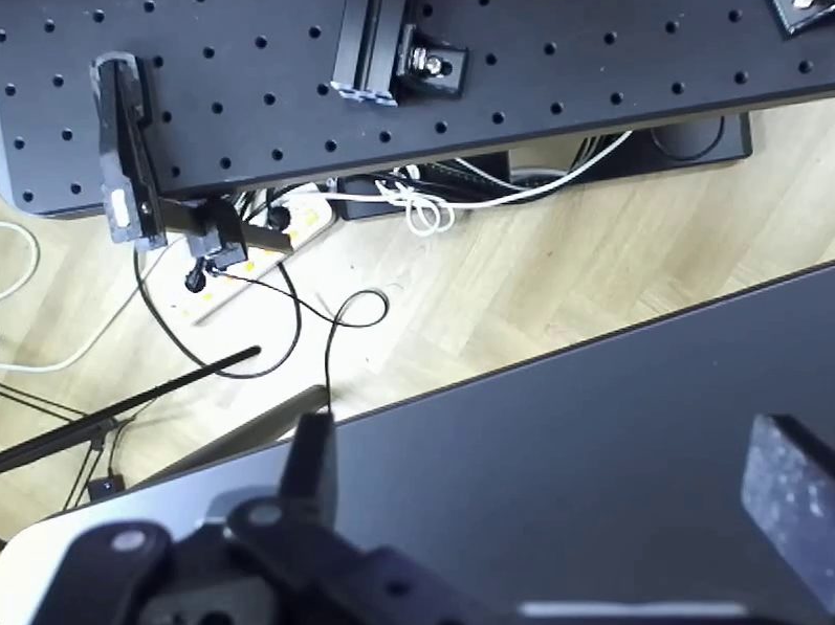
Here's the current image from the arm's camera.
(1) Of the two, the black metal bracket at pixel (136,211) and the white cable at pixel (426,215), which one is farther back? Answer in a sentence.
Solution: The white cable is the more distant one.
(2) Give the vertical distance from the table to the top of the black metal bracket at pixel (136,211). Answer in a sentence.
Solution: Its top is 0.080 m up.
